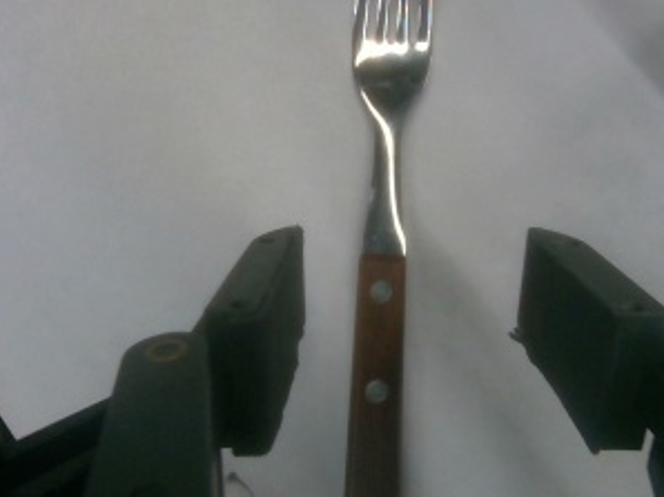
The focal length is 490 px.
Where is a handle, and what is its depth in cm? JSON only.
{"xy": [375, 379], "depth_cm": 13.4}
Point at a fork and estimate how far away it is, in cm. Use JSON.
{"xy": [391, 14], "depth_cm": 15.2}
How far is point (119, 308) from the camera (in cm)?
14.6
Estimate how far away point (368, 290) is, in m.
0.137
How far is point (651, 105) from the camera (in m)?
0.147
